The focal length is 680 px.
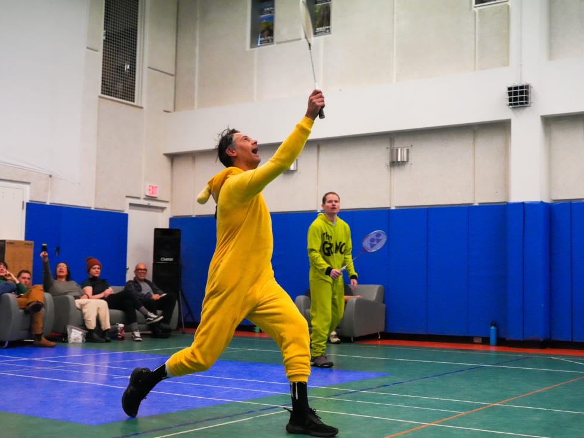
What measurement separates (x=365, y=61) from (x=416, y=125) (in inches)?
73.2

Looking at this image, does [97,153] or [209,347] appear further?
[97,153]

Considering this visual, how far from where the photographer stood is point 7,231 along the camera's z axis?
41.8 ft

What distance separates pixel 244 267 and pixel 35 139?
34.1ft

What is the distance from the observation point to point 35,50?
13.4 metres

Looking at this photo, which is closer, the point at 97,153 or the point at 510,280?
the point at 510,280

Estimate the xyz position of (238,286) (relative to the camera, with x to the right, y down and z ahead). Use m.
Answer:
(-0.33, 0.41, 4.14)

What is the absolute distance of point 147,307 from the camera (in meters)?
12.4

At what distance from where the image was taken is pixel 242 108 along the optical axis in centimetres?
1475

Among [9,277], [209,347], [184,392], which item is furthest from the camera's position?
[9,277]

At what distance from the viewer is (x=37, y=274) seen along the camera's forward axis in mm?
13174

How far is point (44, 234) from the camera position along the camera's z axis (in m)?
13.3

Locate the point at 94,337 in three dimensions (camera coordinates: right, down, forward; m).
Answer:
(-3.21, 1.93, 11.07)

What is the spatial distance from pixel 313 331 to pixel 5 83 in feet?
28.3

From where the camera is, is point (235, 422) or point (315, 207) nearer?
point (235, 422)

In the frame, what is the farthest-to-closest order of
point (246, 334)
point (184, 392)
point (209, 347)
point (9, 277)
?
1. point (246, 334)
2. point (9, 277)
3. point (184, 392)
4. point (209, 347)

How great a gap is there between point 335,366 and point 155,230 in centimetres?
758

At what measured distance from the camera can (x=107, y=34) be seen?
14.7 meters

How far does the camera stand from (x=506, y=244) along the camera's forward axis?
11581mm

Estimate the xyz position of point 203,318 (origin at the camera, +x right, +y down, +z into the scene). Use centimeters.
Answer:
(-55, 61, 418)

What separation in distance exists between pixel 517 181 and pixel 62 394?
8332mm

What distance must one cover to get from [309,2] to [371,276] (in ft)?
25.4

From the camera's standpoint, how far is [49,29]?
13595 millimetres
